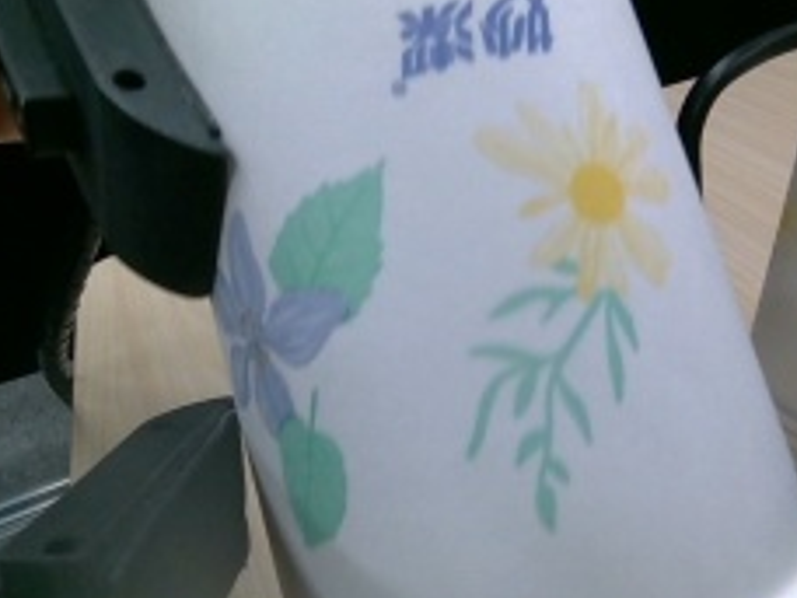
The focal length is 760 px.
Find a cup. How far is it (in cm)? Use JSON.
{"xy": [554, 536], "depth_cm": 7.0}
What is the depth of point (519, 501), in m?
0.070
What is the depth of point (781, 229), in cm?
17.5
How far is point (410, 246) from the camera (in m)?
0.069
